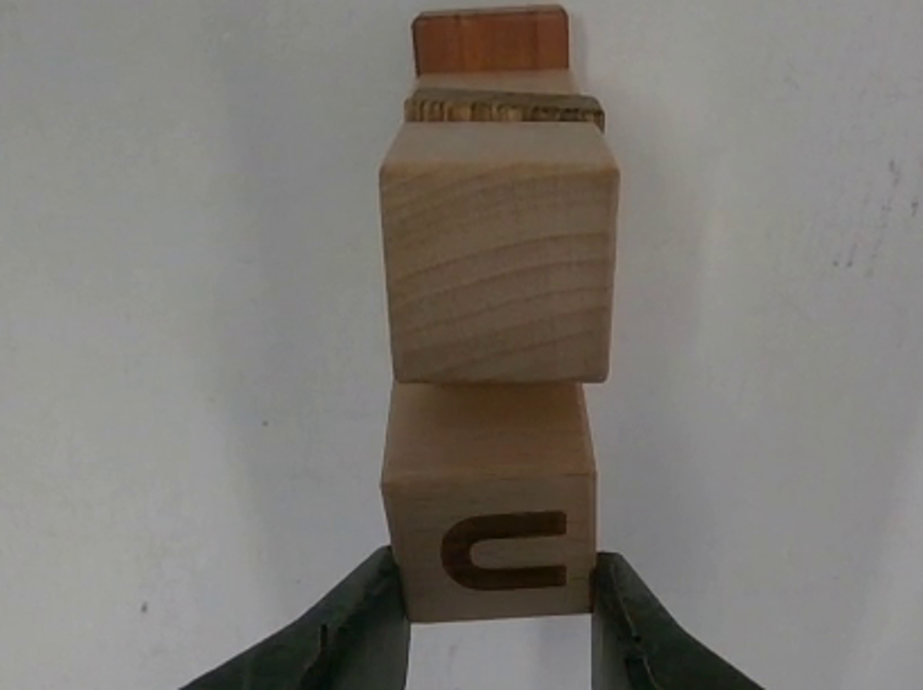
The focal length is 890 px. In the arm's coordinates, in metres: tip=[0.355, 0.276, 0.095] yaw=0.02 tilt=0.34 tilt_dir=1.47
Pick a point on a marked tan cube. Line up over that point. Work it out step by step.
Marked tan cube: pixel (486, 485)
Spot straight below the gripper: (501, 567)
Offset right in the image ≈ -0.002 m
Offset up in the image ≈ 0.023 m
Image right, in the arm's axes = (cos(yaw), sin(yaw)) = (cos(0.02), sin(0.02)) = (1.000, 0.020)
Image up, in the arm's axes = (-sin(yaw), cos(yaw)) = (-0.020, 1.000)
Move = offset right × image right + offset up × image up = -0.002 × (1.000, 0.020) + 0.023 × (-0.020, 1.000) = (-0.002, 0.023) m
Target = tip + move = (0.355, 0.276) + (-0.002, 0.023) = (0.353, 0.299) m
Distance to move = √((-0.002)² + 0.023²) = 0.023 m
Lined up already (within 0.02 m)? 0.023 ≥ 0.02, so no
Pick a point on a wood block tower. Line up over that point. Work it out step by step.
Wood block tower: pixel (497, 174)
Spot straight below the gripper: (501, 567)
Offset right in the image ≈ 0.001 m
Offset up in the image ≈ 0.067 m
Image right, in the arm's axes = (cos(yaw), sin(yaw)) = (cos(0.02), sin(0.02)) = (1.000, 0.020)
Image up, in the arm's axes = (-sin(yaw), cos(yaw)) = (-0.020, 1.000)
Move = offset right × image right + offset up × image up = 0.001 × (1.000, 0.020) + 0.067 × (-0.020, 1.000) = (0.000, 0.067) m
Target = tip + move = (0.355, 0.276) + (0.000, 0.067) = (0.355, 0.343) m
Distance to move = √(0.000² + 0.067²) = 0.067 m
Lined up already (within 0.02 m)? 0.067 ≥ 0.02, so no
